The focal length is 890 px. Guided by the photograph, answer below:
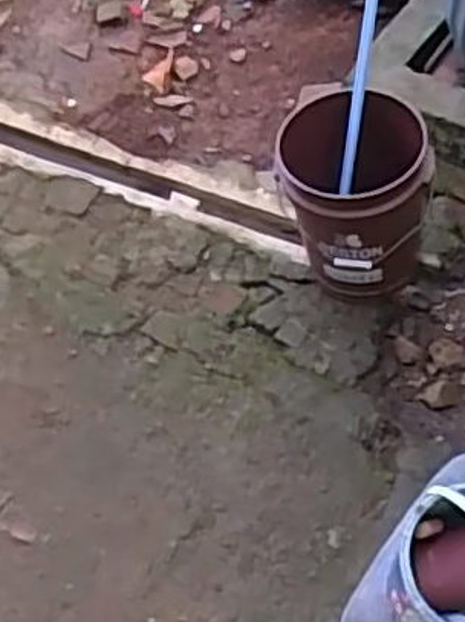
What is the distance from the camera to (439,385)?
1.884 m

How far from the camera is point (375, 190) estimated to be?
1.653 meters

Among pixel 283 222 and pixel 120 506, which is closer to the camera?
pixel 120 506

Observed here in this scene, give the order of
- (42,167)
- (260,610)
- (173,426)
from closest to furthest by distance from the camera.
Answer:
(260,610) < (173,426) < (42,167)

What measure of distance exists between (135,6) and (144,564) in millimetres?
1603

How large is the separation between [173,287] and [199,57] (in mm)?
782

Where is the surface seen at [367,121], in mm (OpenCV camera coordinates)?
(267, -372, 1733)

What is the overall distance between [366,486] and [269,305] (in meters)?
0.482

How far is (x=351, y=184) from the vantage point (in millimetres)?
1666

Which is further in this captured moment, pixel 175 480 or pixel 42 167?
pixel 42 167

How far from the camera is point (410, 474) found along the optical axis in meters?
1.746

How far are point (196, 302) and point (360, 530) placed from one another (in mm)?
644

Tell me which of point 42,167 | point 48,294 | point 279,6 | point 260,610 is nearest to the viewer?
point 260,610

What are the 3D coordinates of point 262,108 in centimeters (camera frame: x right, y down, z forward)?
(8.2, -54.0, 238.1)

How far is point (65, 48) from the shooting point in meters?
2.634

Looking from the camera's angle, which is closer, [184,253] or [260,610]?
[260,610]

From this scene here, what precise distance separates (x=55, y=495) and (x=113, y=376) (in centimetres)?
28.1

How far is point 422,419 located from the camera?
184.5cm

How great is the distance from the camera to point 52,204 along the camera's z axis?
226.3 cm

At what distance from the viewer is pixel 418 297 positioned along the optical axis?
1967mm

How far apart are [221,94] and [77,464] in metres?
1.069

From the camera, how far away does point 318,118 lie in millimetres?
1767

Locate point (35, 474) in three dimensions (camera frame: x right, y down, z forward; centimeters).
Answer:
(-39.0, 32.8, 186.8)
